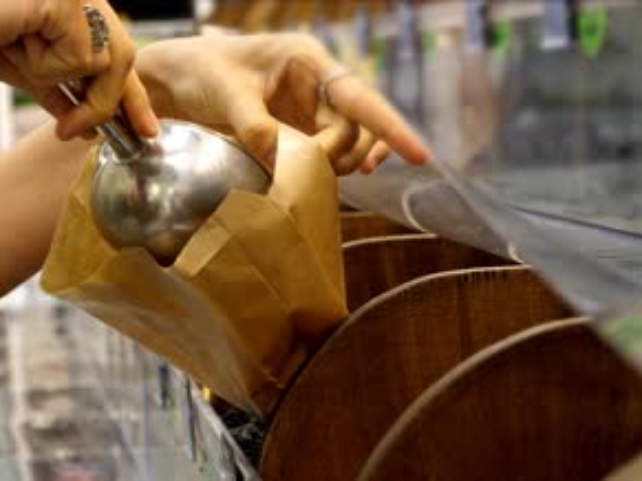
what depth is pixel x=435, y=254 at
Measure in feet. Round it.
Answer: 6
Camera distance of the metal scoop (feet)? Round it.
Answer: 5
What depth does the camera see the brown paper bag at (feet)? Round it.
Answer: 5
Quick one: depth of pixel x=230, y=303 (feet)? Round it.
Answer: 5
In this image, is pixel x=184, y=98 over 3 feet away from the camera? (Y/N)
Answer: Y
Estimate the distance between the camera and pixel x=142, y=133. Measure in feet. Round it.
Answer: 5
